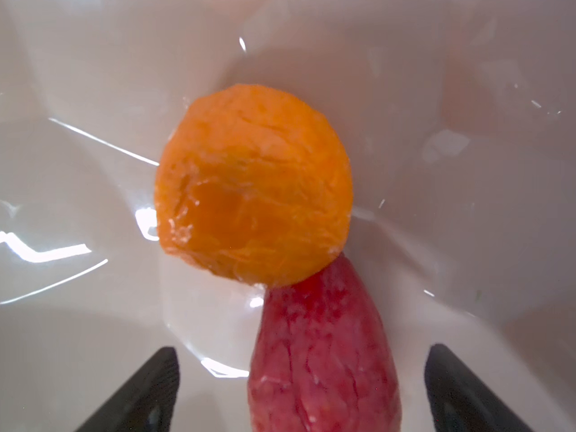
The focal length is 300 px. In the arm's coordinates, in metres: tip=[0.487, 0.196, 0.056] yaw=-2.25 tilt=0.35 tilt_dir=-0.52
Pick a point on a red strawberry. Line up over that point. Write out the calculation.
Red strawberry: pixel (322, 374)
Spot straight below the gripper: (293, 364)
Gap right in the picture ≈ 0.009 m
Gap up in the picture ≈ 0.002 m
Picture right, in the arm's axes = (cos(yaw), sin(yaw)) = (cos(-2.25), sin(-2.25)) = (-0.628, -0.778)
Picture up, in the arm's axes = (-sin(yaw), cos(yaw)) = (0.778, -0.628)
Move = gap right · picture right + gap up · picture up = 0.009 · (-0.628, -0.778) + 0.002 · (0.778, -0.628) = (-0.004, -0.008) m
New position = tip + move = (0.487, 0.196) + (-0.004, -0.008) = (0.483, 0.188) m
Length of the move = √((-0.004)² + (-0.008)²) = 0.009 m
Lined up to begin with (within 0.02 m)? 0.009 < 0.02, so yes
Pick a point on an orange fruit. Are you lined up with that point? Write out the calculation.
Orange fruit: pixel (252, 186)
Spot straight below the gripper: (293, 364)
Gap right in the picture ≈ -0.009 m
Gap up in the picture ≈ 0.053 m
Picture right, in the arm's axes = (cos(yaw), sin(yaw)) = (cos(-2.25), sin(-2.25)) = (-0.628, -0.778)
Picture up, in the arm's axes = (-sin(yaw), cos(yaw)) = (0.778, -0.628)
Move = gap right · picture right + gap up · picture up = -0.009 · (-0.628, -0.778) + 0.053 · (0.778, -0.628) = (0.047, -0.026) m
New position = tip + move = (0.487, 0.196) + (0.047, -0.026) = (0.534, 0.170) m
Length of the move = √(0.047² + (-0.026)²) = 0.054 m
Lined up (within 0.02 m)? 0.054 ≥ 0.02, so no
